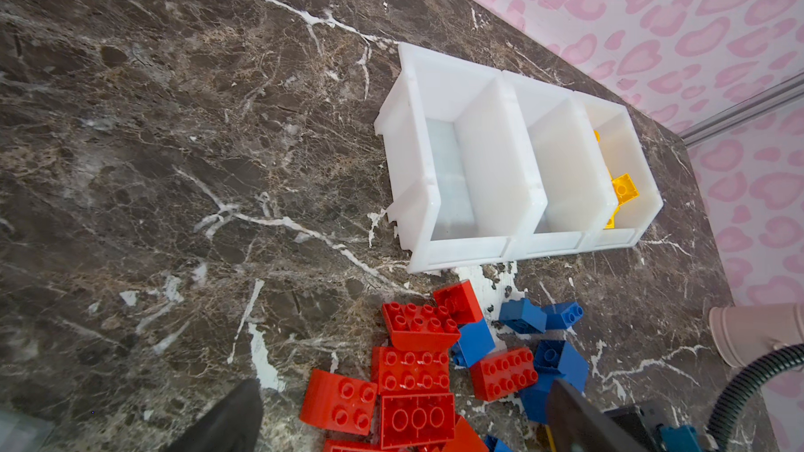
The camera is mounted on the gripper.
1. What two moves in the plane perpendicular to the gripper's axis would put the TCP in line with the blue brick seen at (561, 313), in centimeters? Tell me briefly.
You'd move 16.3 cm to the right and 12.6 cm down.
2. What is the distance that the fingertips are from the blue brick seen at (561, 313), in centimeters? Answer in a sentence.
The separation between the fingertips and the blue brick seen at (561, 313) measures 26.8 cm.
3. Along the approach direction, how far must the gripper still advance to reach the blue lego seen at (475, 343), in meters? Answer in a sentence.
In the pointing direction, the distance still to close between the jaws and the blue lego seen at (475, 343) is 0.138 m.
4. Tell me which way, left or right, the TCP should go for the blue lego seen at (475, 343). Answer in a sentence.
Horizontally, the blue lego seen at (475, 343) is offset from the gripper to the right.
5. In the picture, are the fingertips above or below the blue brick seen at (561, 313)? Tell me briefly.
The fingertips appear below the blue brick seen at (561, 313) in the picture.
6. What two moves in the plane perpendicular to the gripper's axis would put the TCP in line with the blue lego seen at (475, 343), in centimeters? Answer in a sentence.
It's 6.8 cm to the right and 12.8 cm down in the gripper's frame.
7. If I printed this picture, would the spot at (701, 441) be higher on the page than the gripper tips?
No.
